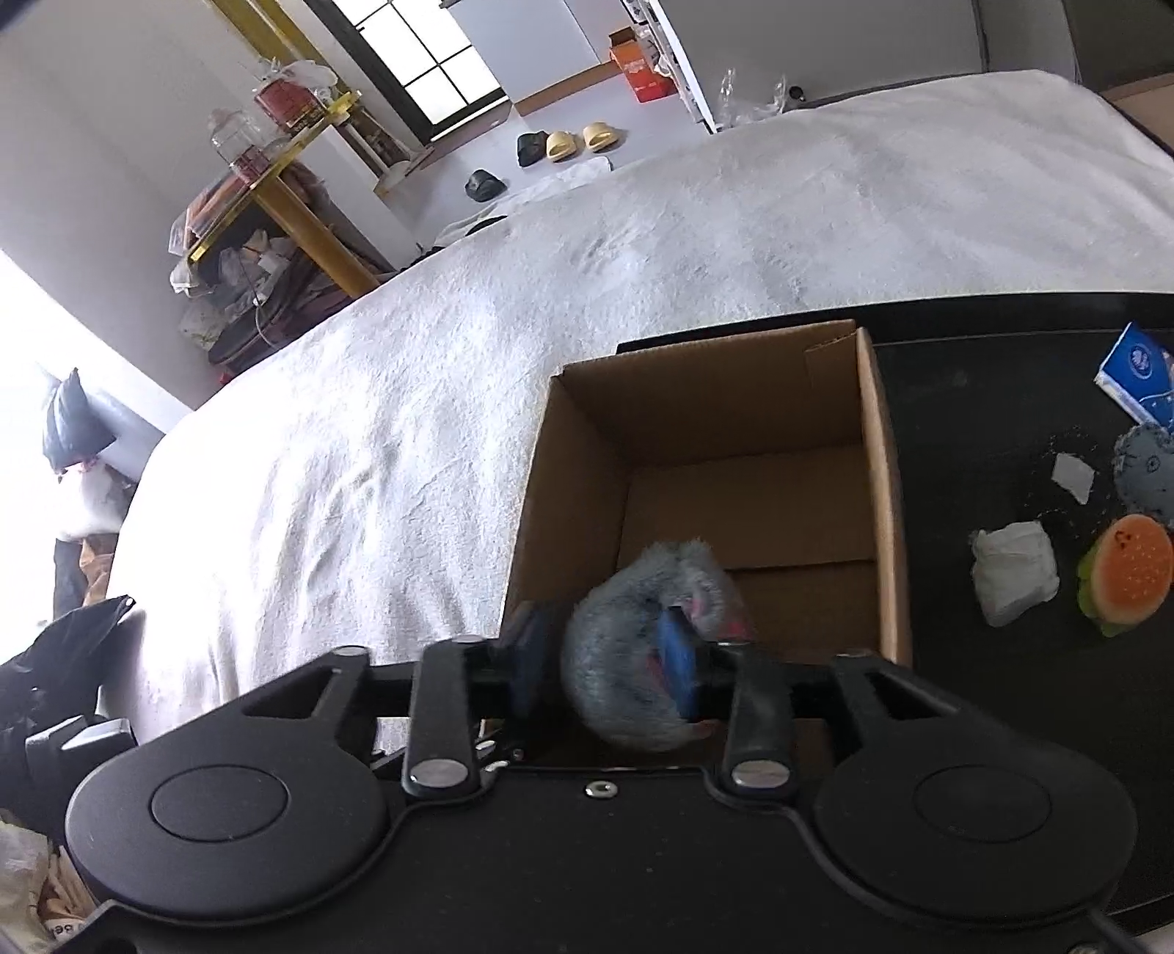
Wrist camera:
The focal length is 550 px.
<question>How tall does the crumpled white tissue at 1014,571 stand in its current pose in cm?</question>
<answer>2.4 cm</answer>
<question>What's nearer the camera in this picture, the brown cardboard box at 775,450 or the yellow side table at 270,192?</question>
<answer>the brown cardboard box</answer>
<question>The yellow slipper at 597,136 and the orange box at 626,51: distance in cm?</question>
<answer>39.1 cm</answer>
